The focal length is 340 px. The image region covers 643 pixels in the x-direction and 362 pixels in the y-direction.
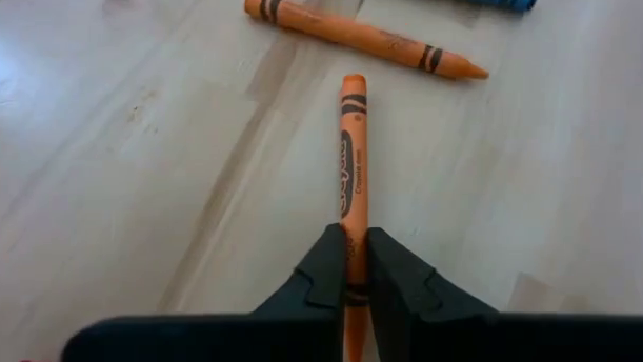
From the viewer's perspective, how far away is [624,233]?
0.107 metres

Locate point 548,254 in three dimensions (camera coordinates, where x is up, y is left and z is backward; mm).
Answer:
(-23, -71, -104)

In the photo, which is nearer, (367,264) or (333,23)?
(367,264)

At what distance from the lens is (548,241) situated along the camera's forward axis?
10.5 cm

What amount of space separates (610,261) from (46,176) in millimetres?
177

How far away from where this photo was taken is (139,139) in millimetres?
108

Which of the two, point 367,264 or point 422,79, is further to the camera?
point 422,79

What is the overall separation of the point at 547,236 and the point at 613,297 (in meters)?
0.026

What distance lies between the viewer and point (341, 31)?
11.2cm

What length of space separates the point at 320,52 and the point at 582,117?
92 millimetres

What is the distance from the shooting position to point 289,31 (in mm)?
117

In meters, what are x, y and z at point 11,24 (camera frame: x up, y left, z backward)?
(0.052, 0.104, -0.114)

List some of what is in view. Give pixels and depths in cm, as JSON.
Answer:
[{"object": "orange crayon", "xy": [352, 149], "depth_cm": 10.3}]

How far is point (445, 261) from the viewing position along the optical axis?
10.3 cm

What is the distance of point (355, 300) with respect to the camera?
0.310ft

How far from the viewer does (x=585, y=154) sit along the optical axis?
0.112 m

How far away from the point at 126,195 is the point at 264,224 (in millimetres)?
43
